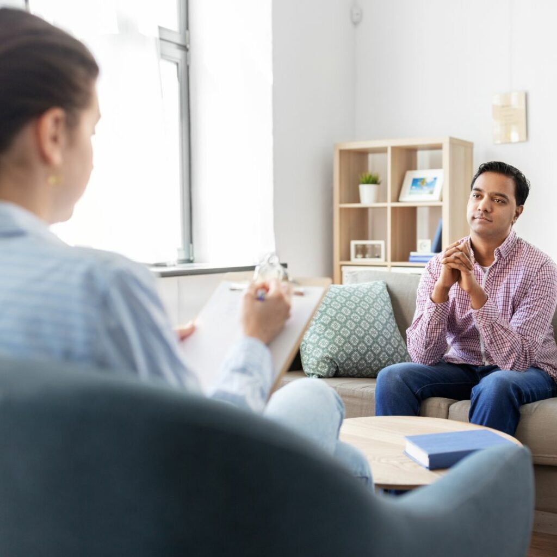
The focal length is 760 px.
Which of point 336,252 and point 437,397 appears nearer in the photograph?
point 437,397

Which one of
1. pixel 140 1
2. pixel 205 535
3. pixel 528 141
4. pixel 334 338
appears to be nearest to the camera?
pixel 205 535

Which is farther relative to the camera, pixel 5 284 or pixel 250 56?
pixel 250 56

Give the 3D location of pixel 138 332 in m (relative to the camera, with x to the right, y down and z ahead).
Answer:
(-0.14, 0.05, 0.75)

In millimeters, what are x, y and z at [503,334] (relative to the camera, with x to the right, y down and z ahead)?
(749, 187, 2512)

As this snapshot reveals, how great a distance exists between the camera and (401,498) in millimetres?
946

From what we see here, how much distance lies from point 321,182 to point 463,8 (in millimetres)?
1381

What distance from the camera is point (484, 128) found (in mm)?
4648

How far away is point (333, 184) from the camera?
4.88 m

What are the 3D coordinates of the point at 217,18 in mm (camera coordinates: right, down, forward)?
(-339, -1452, 4227)

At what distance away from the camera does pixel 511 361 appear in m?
2.55

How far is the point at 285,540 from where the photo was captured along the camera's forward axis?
68 cm

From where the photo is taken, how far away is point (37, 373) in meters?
0.68

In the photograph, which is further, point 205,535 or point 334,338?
point 334,338

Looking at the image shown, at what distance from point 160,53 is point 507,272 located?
7.70 feet

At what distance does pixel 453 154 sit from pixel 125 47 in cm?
198

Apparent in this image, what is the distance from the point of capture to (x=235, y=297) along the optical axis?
3.45 feet

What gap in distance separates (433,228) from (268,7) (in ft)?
5.56

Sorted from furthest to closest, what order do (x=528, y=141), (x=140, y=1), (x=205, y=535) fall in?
(x=528, y=141), (x=140, y=1), (x=205, y=535)

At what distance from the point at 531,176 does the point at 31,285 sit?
4.19 metres

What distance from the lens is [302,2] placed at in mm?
4469

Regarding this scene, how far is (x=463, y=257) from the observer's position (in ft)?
8.35

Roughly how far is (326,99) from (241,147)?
0.82 meters
